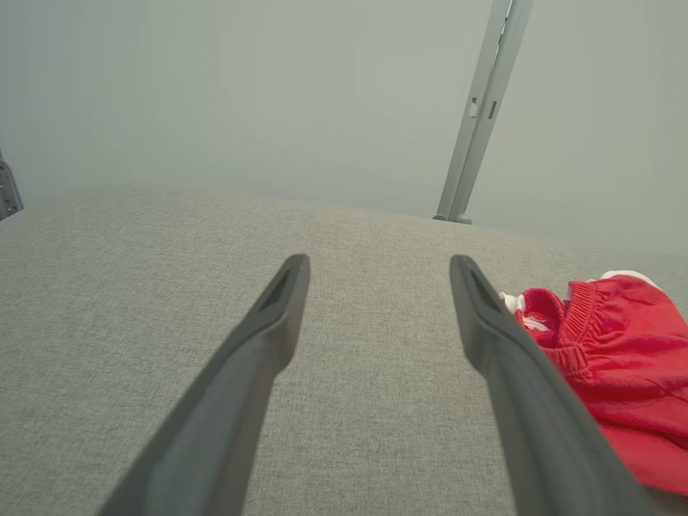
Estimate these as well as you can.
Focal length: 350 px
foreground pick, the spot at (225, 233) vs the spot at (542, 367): the spot at (542, 367)
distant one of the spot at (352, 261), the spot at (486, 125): the spot at (486, 125)
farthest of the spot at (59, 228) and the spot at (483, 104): the spot at (483, 104)
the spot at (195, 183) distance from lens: 78.5cm
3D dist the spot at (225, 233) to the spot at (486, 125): 59.4cm
